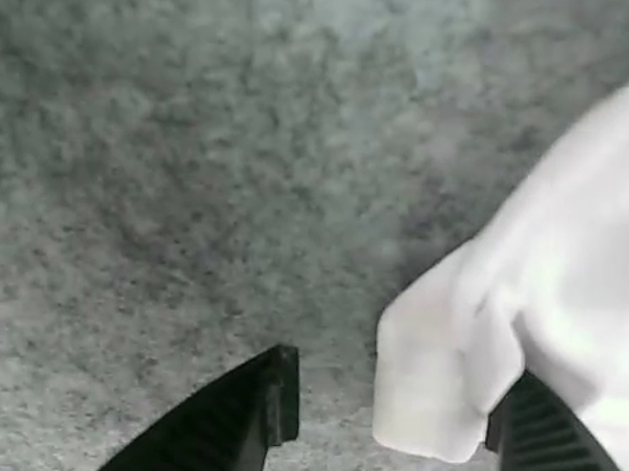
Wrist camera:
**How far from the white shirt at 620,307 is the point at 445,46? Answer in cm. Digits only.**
5.0

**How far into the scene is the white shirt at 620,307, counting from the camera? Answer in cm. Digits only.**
9.8

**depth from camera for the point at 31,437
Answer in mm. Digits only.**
153

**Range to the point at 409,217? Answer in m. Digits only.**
0.100

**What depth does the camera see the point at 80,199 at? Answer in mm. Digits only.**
107

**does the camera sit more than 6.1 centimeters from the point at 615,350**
Yes

